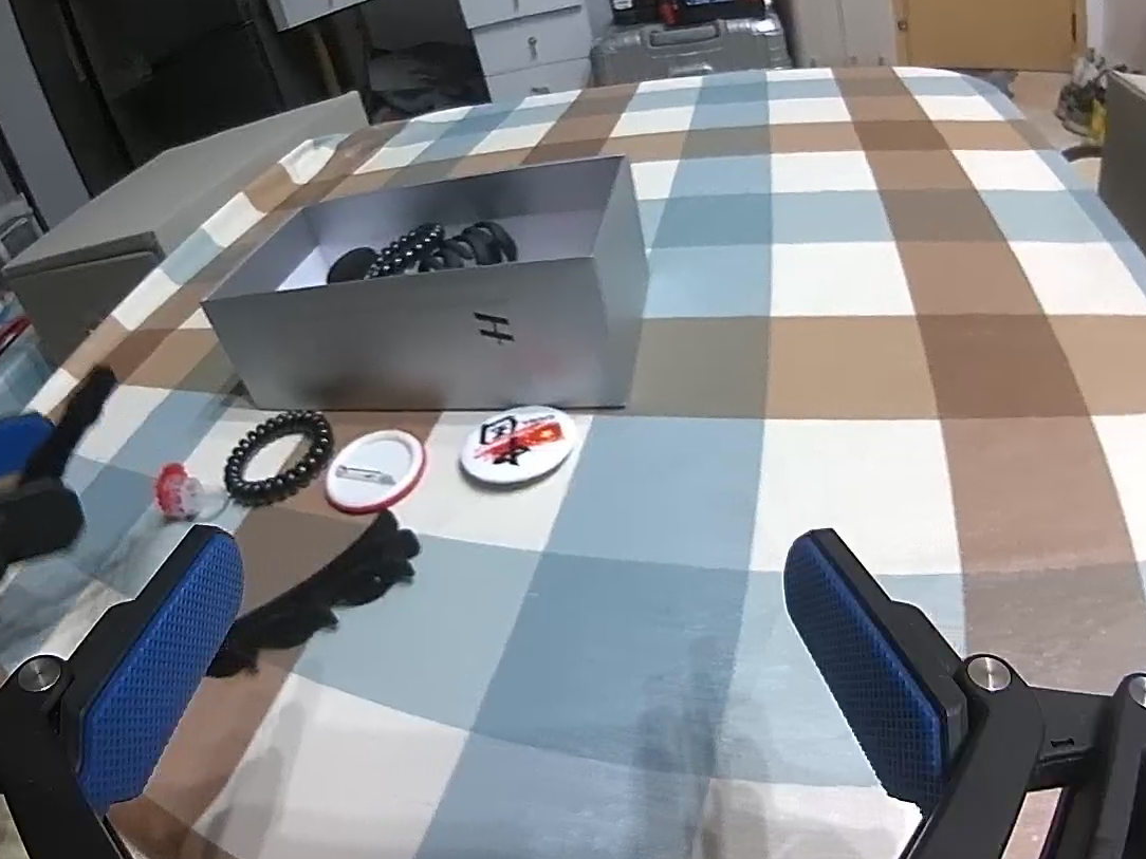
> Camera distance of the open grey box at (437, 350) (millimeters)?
247 millimeters.
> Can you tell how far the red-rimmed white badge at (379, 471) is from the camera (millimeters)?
242 millimeters.
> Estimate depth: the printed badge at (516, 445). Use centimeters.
22.9 centimeters.
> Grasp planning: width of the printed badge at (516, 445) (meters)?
0.043 meters.
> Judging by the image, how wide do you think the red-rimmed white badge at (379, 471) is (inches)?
1.7 inches.
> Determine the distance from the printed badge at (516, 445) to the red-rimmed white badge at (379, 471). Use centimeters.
5.5 centimeters.
